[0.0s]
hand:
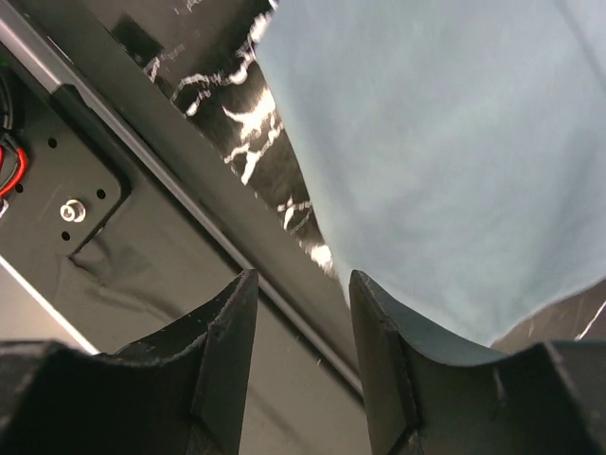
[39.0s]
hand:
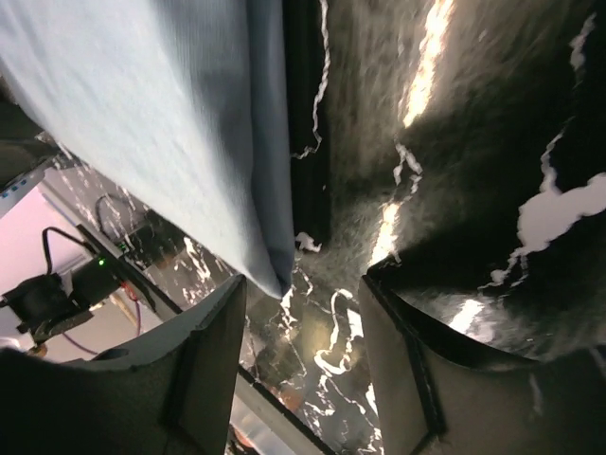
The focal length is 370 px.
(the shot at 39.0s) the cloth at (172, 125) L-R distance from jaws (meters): left: 0.042
